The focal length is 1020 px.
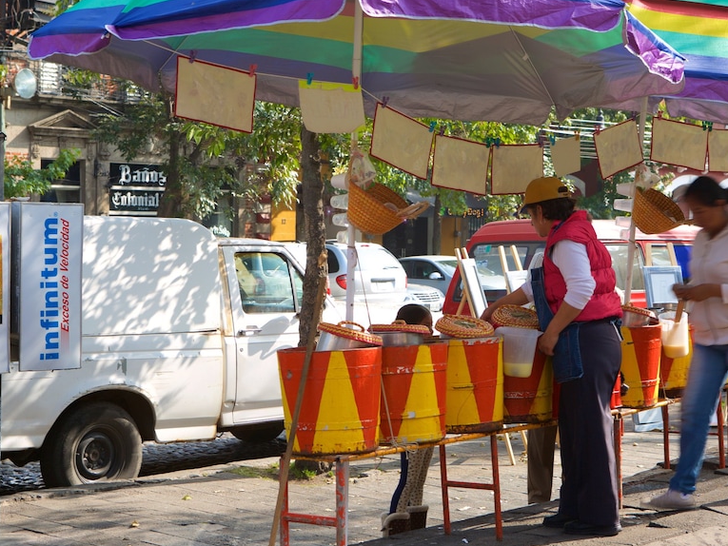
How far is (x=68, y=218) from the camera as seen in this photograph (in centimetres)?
580

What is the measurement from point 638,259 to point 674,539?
7.62 m

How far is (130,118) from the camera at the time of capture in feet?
81.9

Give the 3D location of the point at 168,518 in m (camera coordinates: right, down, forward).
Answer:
(-1.23, 1.54, 6.40)

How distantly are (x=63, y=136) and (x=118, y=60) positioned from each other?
19.6m

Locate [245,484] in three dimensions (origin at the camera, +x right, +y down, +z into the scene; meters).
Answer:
(-0.88, 1.58, 7.60)

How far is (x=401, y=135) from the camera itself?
5870 mm

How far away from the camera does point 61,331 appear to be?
5.79 metres

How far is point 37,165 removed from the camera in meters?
24.8

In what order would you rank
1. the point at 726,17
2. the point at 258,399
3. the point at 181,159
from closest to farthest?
the point at 726,17 → the point at 258,399 → the point at 181,159

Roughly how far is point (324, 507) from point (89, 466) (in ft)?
6.36

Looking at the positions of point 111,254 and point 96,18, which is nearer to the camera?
point 96,18

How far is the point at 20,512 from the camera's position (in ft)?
21.3

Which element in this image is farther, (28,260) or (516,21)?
(28,260)

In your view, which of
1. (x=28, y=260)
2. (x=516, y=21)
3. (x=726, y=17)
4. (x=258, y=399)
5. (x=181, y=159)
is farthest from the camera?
(x=181, y=159)

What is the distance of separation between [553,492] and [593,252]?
98.6 inches

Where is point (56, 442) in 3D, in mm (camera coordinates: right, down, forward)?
(-2224, 1229, 7361)

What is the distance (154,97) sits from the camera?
2393cm

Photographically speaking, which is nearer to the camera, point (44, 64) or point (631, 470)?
point (631, 470)

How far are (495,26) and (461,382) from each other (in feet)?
7.70

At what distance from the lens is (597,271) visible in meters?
5.32

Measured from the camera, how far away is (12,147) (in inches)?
955

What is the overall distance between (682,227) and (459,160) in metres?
8.04
